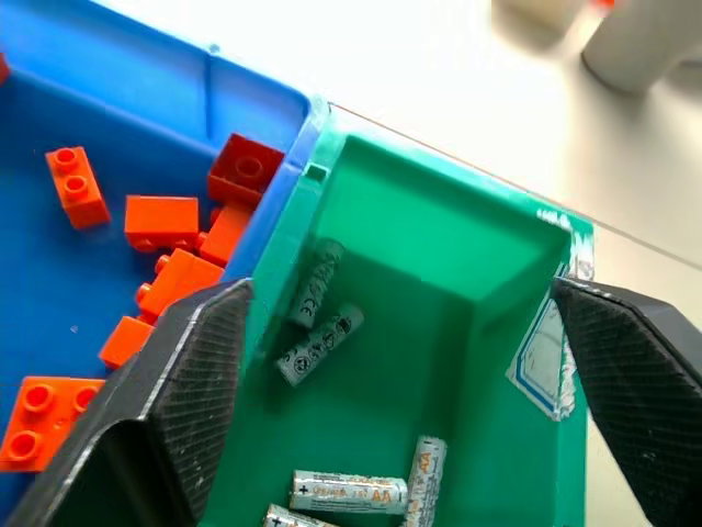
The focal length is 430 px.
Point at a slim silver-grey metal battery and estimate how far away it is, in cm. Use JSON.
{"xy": [430, 452], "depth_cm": 18.7}
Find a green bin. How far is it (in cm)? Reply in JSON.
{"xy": [452, 260], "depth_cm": 20.7}
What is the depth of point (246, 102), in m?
0.20
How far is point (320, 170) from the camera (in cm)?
16.2
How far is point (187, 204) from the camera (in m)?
0.20
